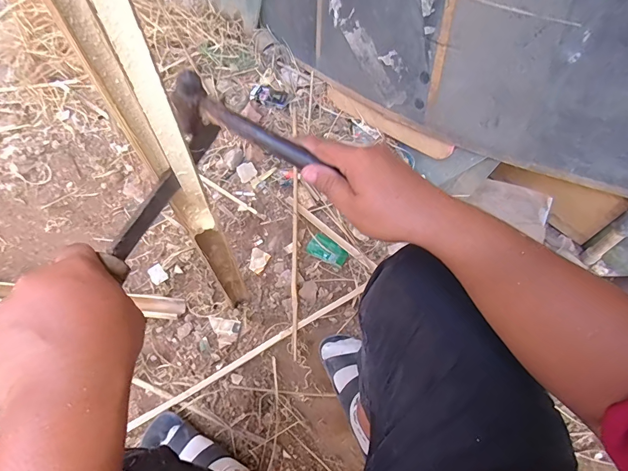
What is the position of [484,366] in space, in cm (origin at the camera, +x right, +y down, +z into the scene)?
(17.4, 13.3, 36.7)

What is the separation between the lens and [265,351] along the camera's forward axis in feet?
2.596

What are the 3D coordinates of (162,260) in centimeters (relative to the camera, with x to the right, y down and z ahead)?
(-36.0, 6.1, 91.8)

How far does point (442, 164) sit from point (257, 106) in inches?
21.91

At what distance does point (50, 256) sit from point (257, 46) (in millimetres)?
863

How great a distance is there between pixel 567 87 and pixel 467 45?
0.198 m

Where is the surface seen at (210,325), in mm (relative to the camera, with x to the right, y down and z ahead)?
(-223, 197, 825)

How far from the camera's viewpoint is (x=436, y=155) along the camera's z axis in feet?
2.984

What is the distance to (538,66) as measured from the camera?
2.069 ft

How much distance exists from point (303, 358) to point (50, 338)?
0.608 m

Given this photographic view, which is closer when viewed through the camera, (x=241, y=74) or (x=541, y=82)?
(x=541, y=82)

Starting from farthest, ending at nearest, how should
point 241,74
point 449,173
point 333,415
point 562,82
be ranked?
1. point 241,74
2. point 449,173
3. point 333,415
4. point 562,82

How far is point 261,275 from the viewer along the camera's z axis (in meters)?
0.890

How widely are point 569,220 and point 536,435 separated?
2.183 feet

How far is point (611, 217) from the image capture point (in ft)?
2.565

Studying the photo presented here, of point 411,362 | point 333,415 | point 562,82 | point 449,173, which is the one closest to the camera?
point 411,362

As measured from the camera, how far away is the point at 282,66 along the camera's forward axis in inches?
46.80

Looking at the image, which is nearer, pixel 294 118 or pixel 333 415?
pixel 333 415

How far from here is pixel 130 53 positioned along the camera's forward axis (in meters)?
0.240

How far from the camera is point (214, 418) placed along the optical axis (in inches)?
28.71

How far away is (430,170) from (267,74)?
1.953 ft

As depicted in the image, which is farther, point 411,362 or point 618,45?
point 618,45

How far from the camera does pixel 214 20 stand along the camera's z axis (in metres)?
1.356
